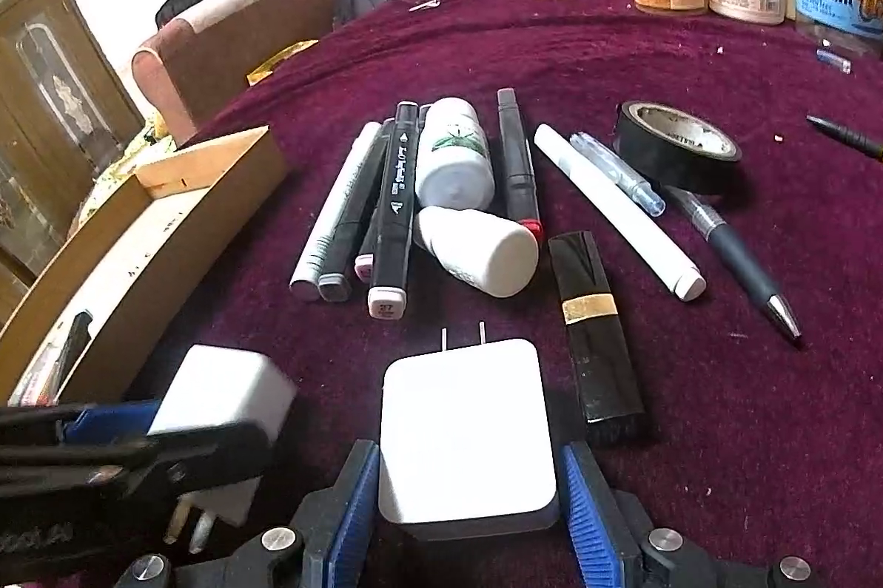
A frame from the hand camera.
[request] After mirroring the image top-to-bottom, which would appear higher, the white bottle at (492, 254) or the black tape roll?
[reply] the white bottle
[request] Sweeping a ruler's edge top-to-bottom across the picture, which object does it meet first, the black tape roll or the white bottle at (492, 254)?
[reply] the black tape roll
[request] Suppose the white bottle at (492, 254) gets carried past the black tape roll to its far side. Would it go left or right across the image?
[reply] right
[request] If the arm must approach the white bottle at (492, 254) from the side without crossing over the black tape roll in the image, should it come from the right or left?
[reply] left
